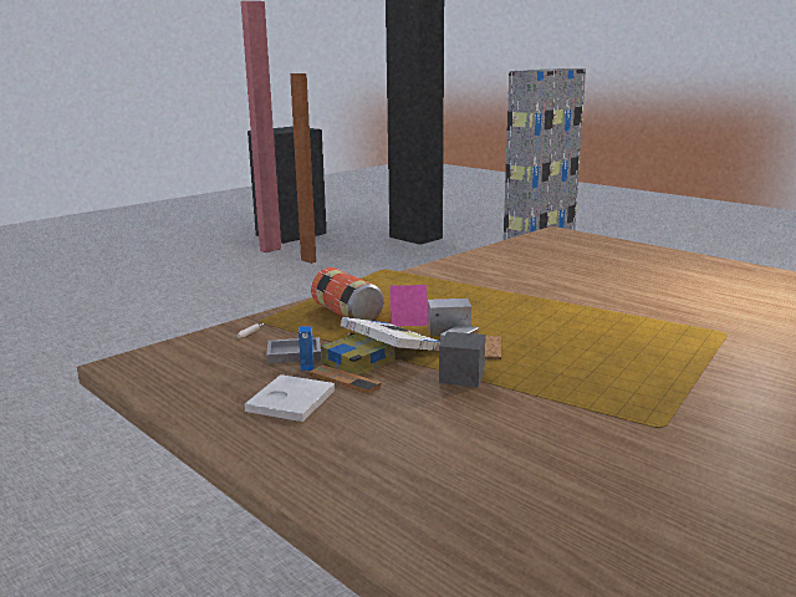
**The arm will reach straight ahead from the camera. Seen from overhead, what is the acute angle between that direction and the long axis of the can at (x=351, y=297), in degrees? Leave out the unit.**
36

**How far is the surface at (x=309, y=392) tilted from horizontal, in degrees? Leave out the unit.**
0

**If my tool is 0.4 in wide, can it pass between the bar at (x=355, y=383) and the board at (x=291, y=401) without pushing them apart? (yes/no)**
Yes.

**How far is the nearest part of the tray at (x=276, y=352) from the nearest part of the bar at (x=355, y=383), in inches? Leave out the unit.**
1.2

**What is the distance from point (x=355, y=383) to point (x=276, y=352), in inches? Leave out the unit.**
6.2

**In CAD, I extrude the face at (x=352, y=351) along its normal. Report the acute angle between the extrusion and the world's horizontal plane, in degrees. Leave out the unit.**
89

